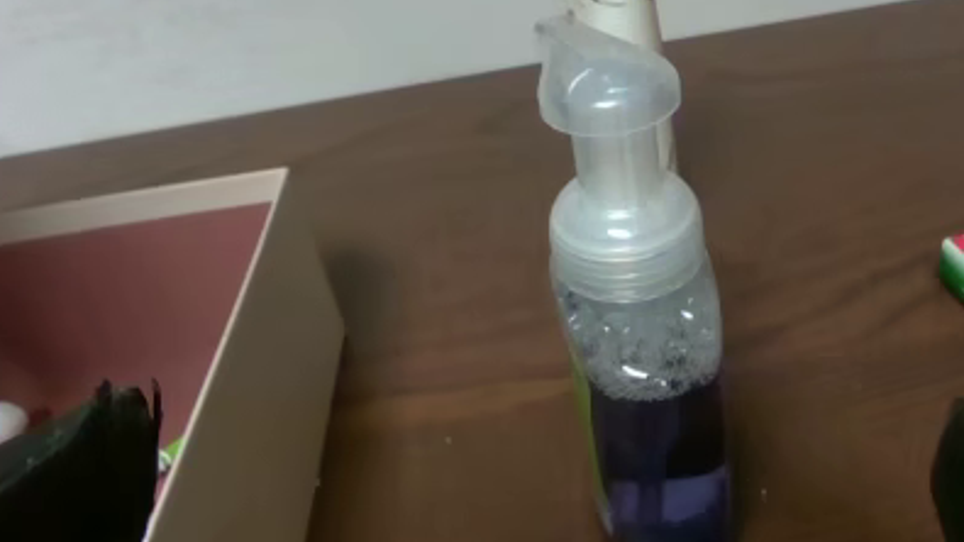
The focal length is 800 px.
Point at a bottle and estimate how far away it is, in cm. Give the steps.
Location: (628, 245)
Opposite edges: (563, 316), (717, 288)
Apparent size = sqrt((717 - 563)**2 + (316 - 288)**2) = 157 px
Physical size ~ 4.1 cm
Depth = focal length * physical size / apparent size = 800 * 4.1 / 157 = 20.9 cm
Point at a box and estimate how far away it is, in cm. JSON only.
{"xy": [145, 284], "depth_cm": 35.1}
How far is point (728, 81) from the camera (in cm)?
55.3
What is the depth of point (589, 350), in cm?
20.8
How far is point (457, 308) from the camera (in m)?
0.385
